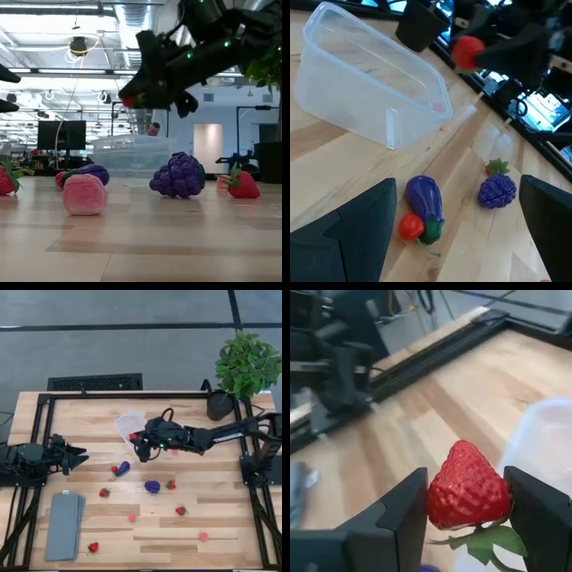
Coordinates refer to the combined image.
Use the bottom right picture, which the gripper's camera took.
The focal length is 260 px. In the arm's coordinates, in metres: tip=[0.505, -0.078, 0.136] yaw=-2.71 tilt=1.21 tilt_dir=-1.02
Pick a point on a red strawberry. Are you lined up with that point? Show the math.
Red strawberry: at (466, 485)
Going straight down, the gripper lands at: (467, 475)
Error right in the picture ≈ 0.002 m
Error up in the picture ≈ -0.013 m
Picture right, in the arm's axes = (cos(yaw), sin(yaw)) = (cos(-2.71), sin(-2.71)) = (-0.908, -0.418)
Picture up, in the arm's axes = (-sin(yaw), cos(yaw)) = (0.418, -0.908)
Move = error right × picture right + error up × picture up = 0.002 × (-0.908, -0.418) + (-0.013) × (0.418, -0.908) = (-0.007, 0.011) m
Goal = tip + move = (0.505, -0.078) + (-0.007, 0.011) = (0.498, -0.067) m
Distance to move = √((-0.007)² + 0.011²) = 0.013 m
Lined up (within 0.02 m)? 0.013 < 0.02, so yes
